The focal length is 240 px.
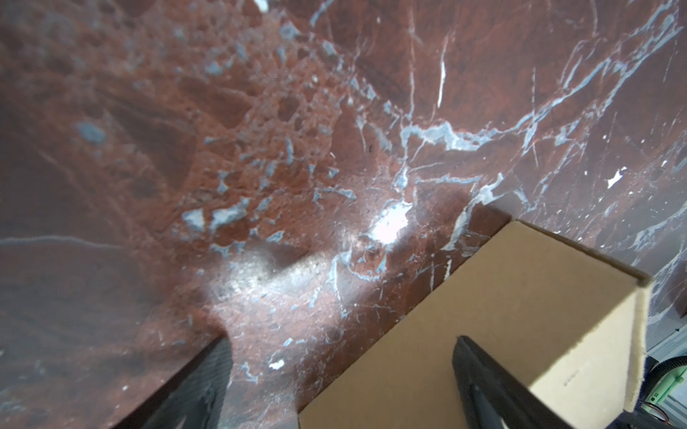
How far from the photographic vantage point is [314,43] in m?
0.069

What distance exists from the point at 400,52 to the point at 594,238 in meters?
0.193

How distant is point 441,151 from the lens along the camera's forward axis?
0.319 ft

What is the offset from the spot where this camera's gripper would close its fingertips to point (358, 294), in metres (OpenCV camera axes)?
(0.008, -0.016, 0.016)

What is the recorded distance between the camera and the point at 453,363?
0.315 ft

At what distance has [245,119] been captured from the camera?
0.229 feet

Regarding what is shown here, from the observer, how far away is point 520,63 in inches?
3.74

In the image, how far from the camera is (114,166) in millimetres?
64

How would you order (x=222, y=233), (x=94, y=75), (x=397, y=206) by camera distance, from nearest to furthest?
(x=94, y=75)
(x=222, y=233)
(x=397, y=206)

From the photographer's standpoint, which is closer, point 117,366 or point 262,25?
point 262,25

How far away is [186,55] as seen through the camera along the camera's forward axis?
6.0 cm

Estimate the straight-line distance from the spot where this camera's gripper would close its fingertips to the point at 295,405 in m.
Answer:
0.057

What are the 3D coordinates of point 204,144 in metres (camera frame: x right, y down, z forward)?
(-0.039, -0.018, 0.069)

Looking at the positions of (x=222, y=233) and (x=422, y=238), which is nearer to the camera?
(x=222, y=233)

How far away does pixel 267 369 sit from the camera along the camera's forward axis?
0.109m

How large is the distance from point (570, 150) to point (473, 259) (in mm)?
73

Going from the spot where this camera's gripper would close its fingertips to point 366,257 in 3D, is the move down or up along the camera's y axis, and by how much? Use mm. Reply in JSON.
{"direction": "up", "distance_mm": 33}

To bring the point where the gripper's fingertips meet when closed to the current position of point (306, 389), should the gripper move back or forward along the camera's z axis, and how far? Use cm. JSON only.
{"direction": "forward", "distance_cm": 2.8}

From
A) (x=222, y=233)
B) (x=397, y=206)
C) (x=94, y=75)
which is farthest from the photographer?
(x=397, y=206)

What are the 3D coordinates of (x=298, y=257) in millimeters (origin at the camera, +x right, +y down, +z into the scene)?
(-17, 16, 93)

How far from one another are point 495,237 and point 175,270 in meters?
0.143

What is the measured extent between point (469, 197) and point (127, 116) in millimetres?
125

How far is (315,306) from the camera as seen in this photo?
105 millimetres

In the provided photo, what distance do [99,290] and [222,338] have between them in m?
0.041

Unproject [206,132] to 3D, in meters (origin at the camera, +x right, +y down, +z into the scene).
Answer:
(-0.038, -0.021, 0.068)

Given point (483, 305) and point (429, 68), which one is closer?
point (429, 68)

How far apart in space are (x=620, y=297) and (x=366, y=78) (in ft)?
0.377
